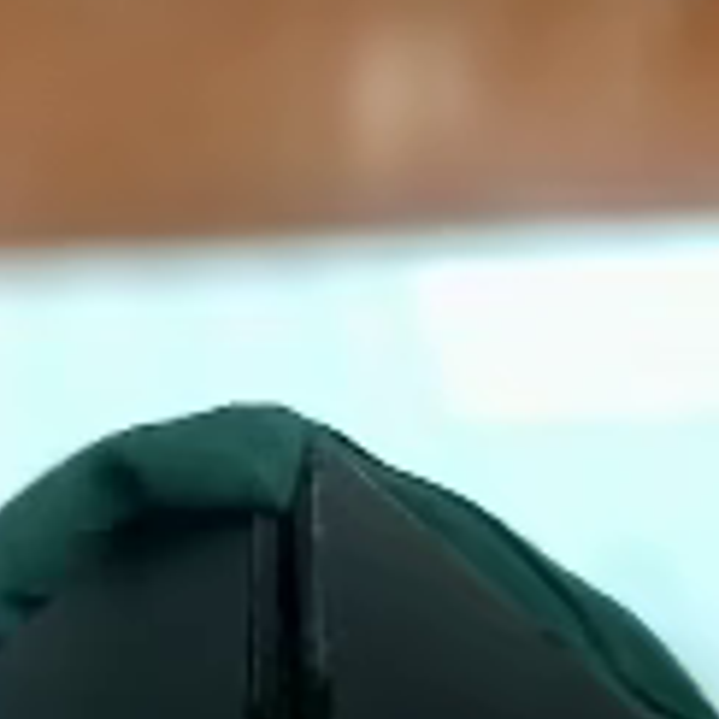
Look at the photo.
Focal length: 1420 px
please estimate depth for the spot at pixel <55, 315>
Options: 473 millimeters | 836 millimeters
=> 836 millimeters
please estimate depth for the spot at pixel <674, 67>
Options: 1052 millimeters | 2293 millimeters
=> 1052 millimeters
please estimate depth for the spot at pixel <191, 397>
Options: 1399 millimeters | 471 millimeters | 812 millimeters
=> 812 millimeters
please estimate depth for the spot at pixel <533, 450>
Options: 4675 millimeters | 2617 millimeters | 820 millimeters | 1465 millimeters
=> 820 millimeters
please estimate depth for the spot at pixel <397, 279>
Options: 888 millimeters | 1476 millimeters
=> 888 millimeters
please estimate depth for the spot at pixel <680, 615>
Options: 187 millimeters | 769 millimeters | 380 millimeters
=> 769 millimeters
